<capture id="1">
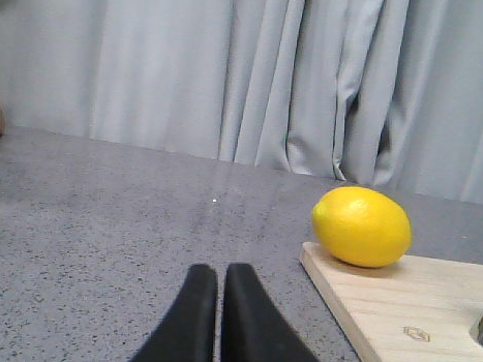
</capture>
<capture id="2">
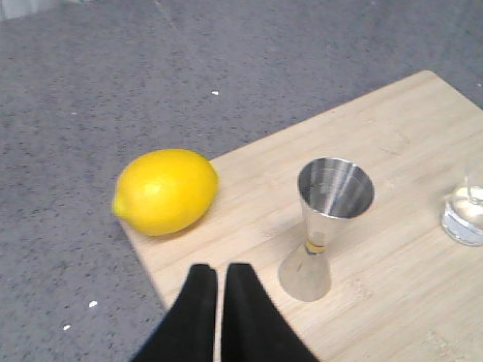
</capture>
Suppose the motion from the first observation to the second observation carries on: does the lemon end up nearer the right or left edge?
left

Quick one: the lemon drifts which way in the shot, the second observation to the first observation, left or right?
right

